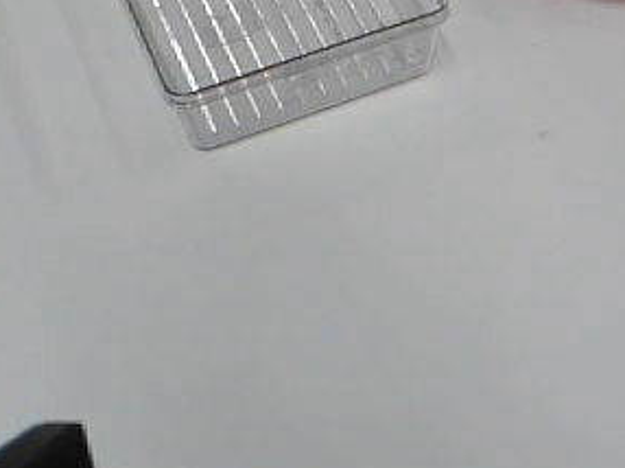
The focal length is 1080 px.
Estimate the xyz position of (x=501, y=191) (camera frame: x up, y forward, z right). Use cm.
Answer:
(2.0, 49.0, 8.7)

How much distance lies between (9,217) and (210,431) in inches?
5.39

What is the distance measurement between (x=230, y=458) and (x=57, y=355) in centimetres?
8.5

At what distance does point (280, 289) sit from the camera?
0.473 m

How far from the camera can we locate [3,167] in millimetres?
511

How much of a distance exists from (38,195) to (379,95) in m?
0.161

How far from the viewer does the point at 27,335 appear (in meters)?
0.469

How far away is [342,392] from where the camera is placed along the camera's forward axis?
1.468 feet

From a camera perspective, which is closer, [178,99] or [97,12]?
[178,99]

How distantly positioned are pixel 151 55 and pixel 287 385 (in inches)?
6.11

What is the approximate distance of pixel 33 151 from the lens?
1.686 ft

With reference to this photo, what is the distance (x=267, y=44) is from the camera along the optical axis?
21.14 inches

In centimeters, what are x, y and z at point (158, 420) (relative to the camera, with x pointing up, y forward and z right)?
(-7.5, 44.7, -6.1)

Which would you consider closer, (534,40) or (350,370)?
(350,370)

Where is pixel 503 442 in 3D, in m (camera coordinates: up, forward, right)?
(-0.085, 0.432, 0.077)

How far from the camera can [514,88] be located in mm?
518

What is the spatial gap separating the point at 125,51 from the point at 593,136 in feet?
0.754

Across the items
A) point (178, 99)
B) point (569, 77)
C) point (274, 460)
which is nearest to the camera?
point (274, 460)

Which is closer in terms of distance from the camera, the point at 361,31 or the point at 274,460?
the point at 274,460

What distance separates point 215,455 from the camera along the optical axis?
0.438m

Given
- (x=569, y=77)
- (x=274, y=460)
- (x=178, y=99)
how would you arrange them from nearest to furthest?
(x=274, y=460)
(x=178, y=99)
(x=569, y=77)

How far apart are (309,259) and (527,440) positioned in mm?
124

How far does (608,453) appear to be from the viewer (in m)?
0.427
